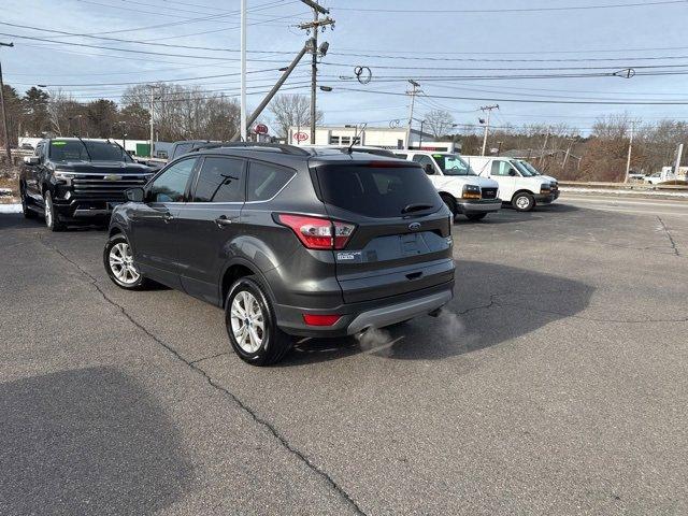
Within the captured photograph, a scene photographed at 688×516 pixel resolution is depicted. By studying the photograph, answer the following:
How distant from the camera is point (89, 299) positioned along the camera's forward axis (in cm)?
582

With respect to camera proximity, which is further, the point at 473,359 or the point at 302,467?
the point at 473,359

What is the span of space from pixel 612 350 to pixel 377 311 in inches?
97.4

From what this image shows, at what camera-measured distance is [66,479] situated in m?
2.65

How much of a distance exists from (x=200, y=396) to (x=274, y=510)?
1338 mm

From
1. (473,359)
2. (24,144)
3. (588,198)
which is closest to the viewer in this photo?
(473,359)

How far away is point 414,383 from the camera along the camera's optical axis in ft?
12.8

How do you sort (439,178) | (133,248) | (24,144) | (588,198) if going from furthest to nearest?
(24,144) > (588,198) > (439,178) > (133,248)

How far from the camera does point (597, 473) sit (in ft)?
9.27

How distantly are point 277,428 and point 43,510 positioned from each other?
51.6 inches

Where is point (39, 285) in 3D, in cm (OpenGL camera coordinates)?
(-387, -35, -632)

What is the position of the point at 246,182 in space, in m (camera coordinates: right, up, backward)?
(-0.84, 0.66, -4.32)

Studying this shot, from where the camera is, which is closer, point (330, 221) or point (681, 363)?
point (330, 221)

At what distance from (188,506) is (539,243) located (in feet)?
33.8

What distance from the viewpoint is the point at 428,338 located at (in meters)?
4.86

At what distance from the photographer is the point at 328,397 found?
364cm

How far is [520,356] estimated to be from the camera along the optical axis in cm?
450

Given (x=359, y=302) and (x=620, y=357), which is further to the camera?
(x=620, y=357)

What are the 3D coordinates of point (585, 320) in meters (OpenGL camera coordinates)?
(2.72, -0.71, -5.61)

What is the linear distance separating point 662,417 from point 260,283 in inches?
120

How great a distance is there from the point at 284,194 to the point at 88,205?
7.70 metres

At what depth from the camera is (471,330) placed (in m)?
5.13

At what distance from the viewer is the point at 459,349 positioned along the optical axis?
459cm
